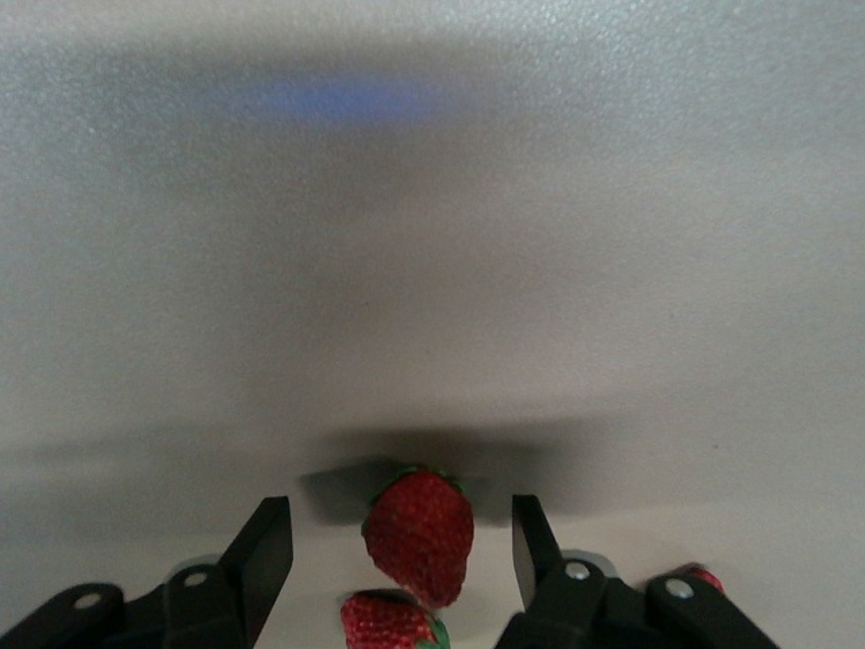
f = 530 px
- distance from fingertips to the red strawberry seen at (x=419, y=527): 1 inch.
